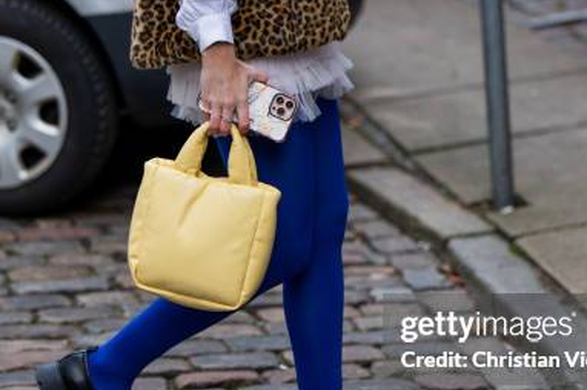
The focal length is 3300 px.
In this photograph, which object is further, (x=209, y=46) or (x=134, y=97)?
(x=134, y=97)

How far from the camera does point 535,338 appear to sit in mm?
9854

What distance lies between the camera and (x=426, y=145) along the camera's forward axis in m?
13.4

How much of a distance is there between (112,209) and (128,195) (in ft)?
1.09

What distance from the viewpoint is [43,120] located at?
12.0 m

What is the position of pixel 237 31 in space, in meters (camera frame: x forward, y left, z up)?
(7.14, 0.12, 0.35)

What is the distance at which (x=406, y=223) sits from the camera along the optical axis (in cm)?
1202

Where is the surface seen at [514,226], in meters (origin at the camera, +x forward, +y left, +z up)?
(11.41, -0.76, -0.11)

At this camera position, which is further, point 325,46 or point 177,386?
point 177,386

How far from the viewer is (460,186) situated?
1238 cm

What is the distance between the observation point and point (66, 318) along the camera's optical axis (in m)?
10.4

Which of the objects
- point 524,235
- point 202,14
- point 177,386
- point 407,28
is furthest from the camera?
point 407,28

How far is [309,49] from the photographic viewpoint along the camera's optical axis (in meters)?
7.32

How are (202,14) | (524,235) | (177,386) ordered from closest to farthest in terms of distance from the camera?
(202,14) < (177,386) < (524,235)

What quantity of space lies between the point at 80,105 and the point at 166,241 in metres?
4.55

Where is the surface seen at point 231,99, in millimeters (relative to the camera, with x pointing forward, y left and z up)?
(7111, 134, 207)

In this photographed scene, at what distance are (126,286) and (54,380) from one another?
294 cm

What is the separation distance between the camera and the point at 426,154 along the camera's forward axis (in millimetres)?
13174

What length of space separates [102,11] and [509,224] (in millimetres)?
1611

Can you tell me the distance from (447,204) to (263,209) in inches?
198

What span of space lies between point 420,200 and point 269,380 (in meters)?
2.87

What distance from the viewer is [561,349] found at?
9.59 m
